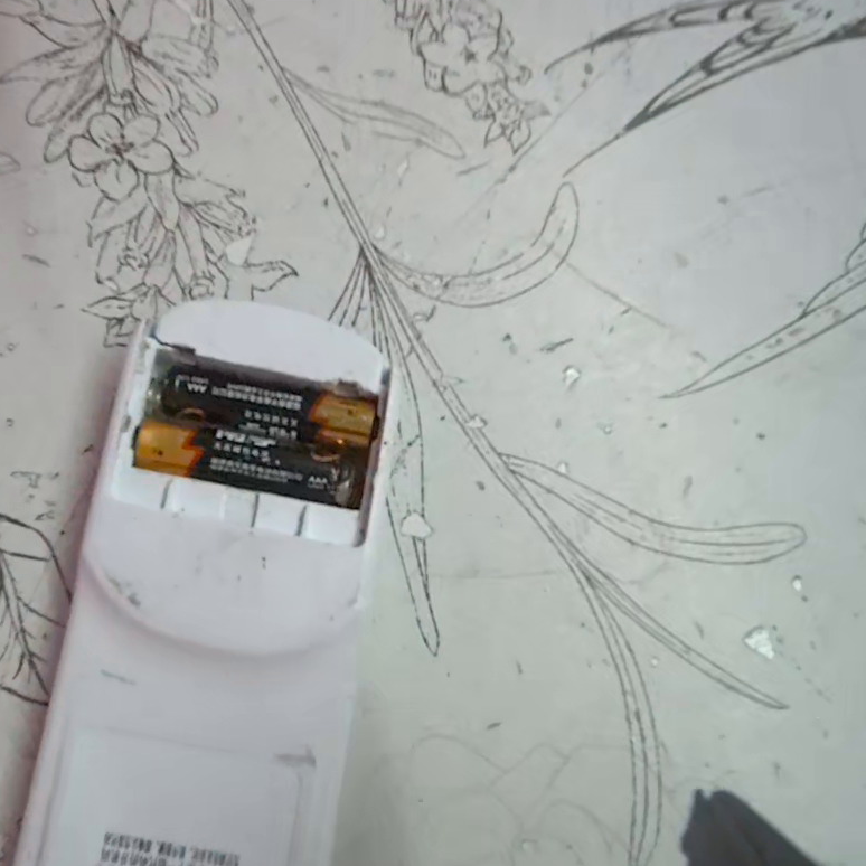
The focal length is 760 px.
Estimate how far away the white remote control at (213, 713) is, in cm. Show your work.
Real size ≈ 5.5 cm
Edges: (53, 688), (349, 736)
Size in the image = √((349 - 53)² + (736 - 688)²) = 300 px
Distance = focal length · real size / size in the image = 760 · 5.5 / 300 = 13.9 cm
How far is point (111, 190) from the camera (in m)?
0.17
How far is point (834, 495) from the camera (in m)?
0.16
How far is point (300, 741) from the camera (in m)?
0.14
